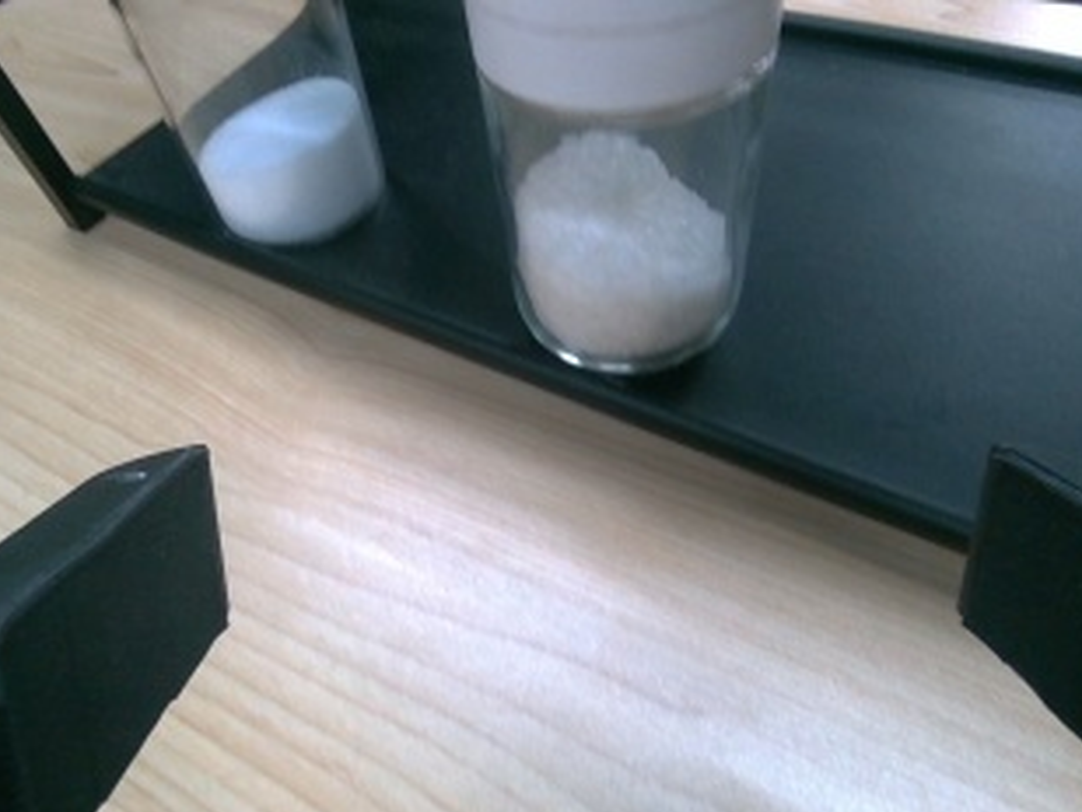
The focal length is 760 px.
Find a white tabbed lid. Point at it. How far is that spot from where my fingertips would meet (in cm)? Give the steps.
Where the fingertips would meet: pixel (587, 463), depth ≈ 11.2 cm
White tabbed lid: pixel (604, 57), depth ≈ 12.6 cm
Ahead = object depth − fingertip depth = 12.6 − 11.2 = 1.4 cm
Right of the fingertips ≈ 0.4 cm
Down from the fingertips ≈ -6.6 cm
Distance = √(ahead² + right² + down²) = √(1.4² + 0.4² + (-6.6)²) = 6.8 cm
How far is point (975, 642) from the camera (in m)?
0.164
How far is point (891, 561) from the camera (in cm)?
17.7
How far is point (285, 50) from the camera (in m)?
0.201
